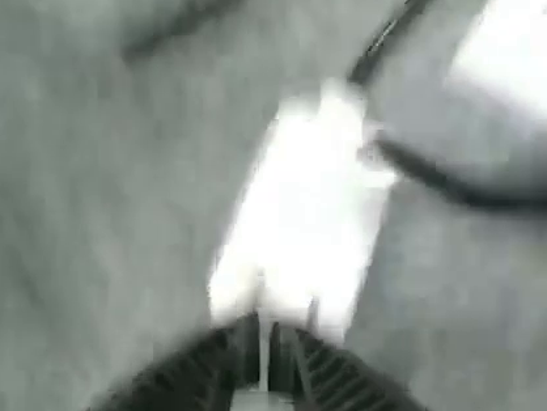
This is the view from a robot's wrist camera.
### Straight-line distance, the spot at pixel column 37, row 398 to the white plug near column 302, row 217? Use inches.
about 3.1 inches

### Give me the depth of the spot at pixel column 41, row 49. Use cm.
about 14.6 centimetres

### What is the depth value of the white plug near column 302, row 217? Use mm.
about 128 millimetres

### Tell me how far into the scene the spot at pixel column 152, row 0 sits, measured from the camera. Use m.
about 0.147 metres

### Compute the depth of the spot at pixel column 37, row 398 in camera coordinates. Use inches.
about 5.7 inches

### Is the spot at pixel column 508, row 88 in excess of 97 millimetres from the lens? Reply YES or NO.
YES

